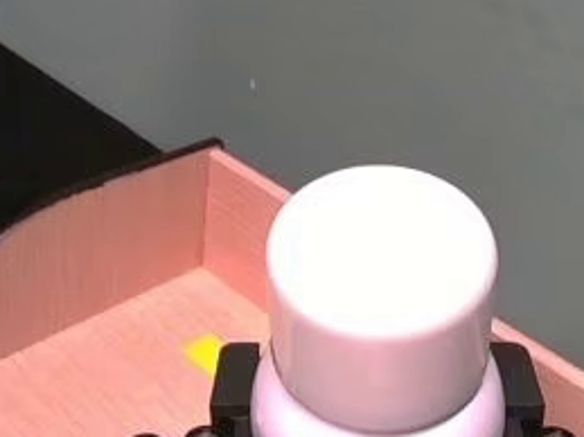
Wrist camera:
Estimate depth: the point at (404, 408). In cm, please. About 13.2 cm
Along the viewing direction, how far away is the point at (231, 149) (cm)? About 56.8 cm
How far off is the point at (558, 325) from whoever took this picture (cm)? About 43.1 cm
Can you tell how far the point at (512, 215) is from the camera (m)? About 0.427 m
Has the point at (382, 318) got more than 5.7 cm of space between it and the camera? Yes
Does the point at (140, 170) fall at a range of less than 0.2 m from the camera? No
